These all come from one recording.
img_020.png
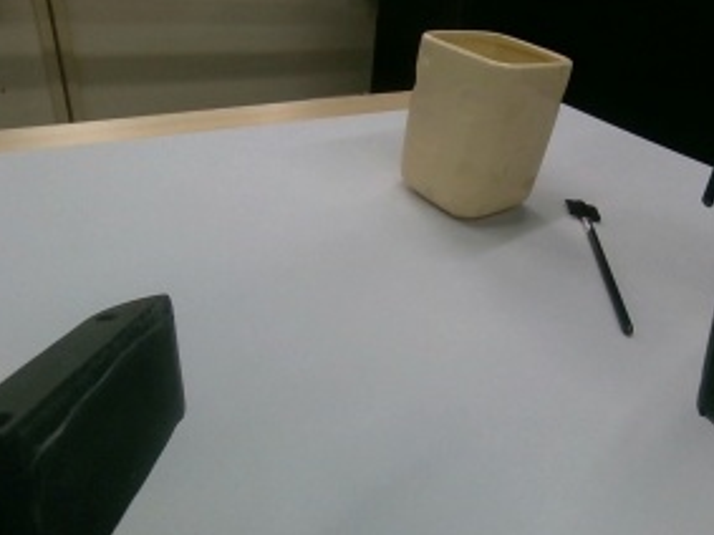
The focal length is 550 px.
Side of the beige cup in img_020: right.
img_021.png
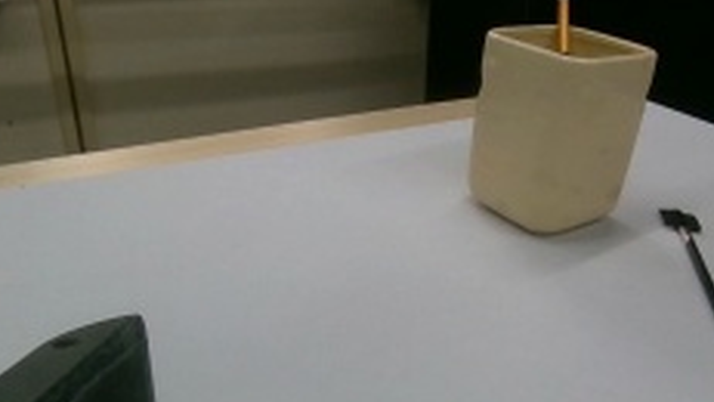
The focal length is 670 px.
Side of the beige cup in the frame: right.
